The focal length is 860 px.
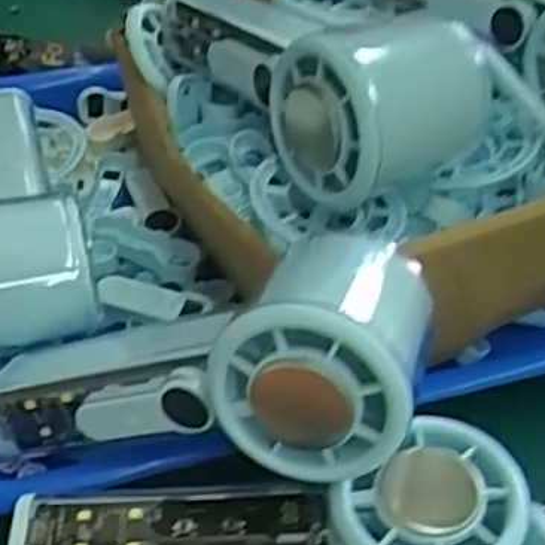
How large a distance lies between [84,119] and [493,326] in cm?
23.2

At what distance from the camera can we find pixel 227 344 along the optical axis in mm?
231

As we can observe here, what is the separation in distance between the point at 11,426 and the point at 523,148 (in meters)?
0.212

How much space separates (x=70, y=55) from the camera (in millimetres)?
457

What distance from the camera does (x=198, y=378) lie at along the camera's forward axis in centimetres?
25.6

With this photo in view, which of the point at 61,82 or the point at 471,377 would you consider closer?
the point at 471,377

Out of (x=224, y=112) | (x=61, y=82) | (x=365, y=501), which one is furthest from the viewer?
(x=61, y=82)

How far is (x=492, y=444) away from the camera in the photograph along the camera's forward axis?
25.6 cm

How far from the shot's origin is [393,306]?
0.784 feet

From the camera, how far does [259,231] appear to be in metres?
0.306

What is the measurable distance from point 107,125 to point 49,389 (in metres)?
0.188

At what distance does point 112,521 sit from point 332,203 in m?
0.130

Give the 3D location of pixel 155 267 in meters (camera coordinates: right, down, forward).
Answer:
(-0.050, -0.002, 0.369)

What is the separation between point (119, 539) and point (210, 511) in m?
0.029

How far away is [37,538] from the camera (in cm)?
25.7

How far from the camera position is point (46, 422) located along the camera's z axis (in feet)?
0.960

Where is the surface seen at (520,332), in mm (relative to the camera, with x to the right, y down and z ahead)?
(104, 26, 362)

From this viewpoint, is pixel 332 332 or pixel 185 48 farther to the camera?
pixel 185 48

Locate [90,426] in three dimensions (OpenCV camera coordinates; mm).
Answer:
(-59, 50, 273)

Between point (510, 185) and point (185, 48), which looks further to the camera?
point (185, 48)

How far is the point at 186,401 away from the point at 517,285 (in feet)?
0.465

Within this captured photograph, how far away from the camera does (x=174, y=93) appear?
14.05 inches

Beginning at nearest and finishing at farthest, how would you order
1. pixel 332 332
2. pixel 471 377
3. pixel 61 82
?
pixel 332 332
pixel 471 377
pixel 61 82
